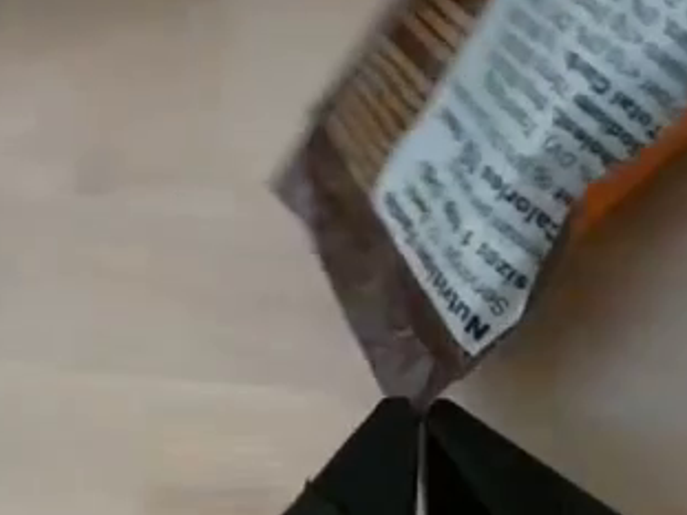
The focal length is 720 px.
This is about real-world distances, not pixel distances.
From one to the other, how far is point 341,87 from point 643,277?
2.35 inches

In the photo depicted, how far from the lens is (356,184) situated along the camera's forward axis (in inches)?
4.74

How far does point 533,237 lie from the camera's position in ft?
0.32

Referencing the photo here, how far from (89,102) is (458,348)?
143 mm

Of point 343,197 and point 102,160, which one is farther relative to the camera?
point 102,160

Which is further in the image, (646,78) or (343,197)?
(343,197)

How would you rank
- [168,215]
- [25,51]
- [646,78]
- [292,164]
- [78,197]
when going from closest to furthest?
1. [646,78]
2. [292,164]
3. [168,215]
4. [78,197]
5. [25,51]

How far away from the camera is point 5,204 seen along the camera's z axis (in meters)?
0.22

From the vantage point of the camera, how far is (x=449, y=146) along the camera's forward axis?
107 mm

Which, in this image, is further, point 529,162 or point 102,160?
point 102,160

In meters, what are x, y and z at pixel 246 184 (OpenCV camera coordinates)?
(-0.022, -0.016, 0.162)

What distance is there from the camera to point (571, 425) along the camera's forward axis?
11.3 centimetres

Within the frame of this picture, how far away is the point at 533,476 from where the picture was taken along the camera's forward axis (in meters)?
0.08

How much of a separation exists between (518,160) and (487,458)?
0.136ft

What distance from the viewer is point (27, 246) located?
20.8 cm

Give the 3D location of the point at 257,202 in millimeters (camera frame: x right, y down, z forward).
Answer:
(-19, -12, 159)

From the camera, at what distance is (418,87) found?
114 millimetres

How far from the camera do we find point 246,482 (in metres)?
0.15

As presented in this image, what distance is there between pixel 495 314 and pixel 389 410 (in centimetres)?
2.0

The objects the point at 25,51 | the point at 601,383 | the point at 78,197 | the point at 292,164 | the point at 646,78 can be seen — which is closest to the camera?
the point at 646,78

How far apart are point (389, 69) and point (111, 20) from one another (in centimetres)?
11.4

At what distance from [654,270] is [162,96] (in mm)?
126

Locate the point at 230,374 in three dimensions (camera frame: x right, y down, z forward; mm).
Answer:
(-25, 26, 156)
